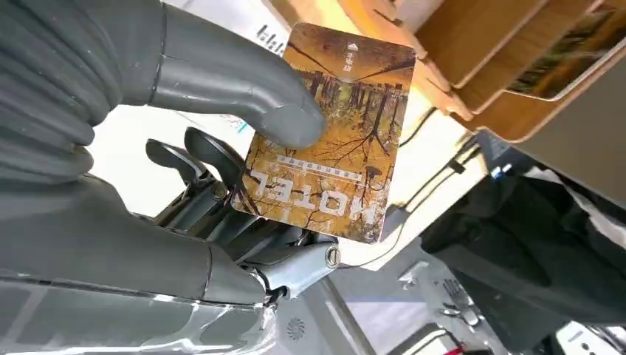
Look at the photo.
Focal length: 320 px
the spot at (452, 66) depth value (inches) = 7
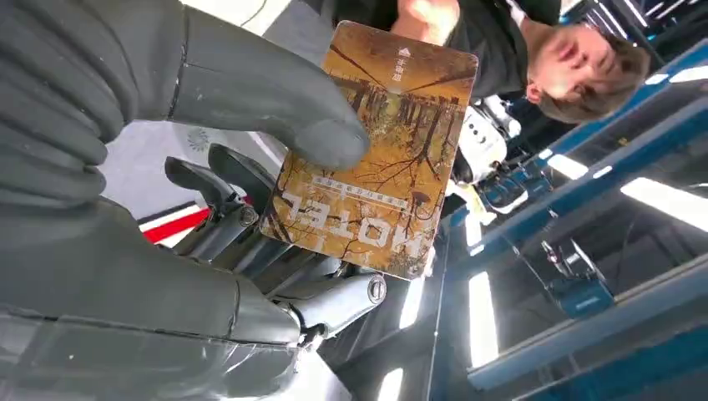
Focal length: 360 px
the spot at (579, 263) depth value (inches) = 74
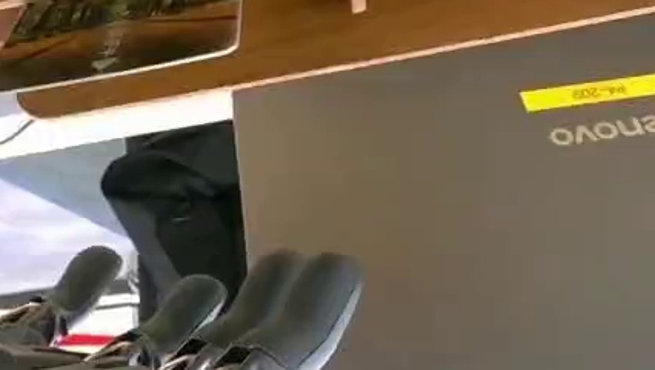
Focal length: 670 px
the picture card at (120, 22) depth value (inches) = 5
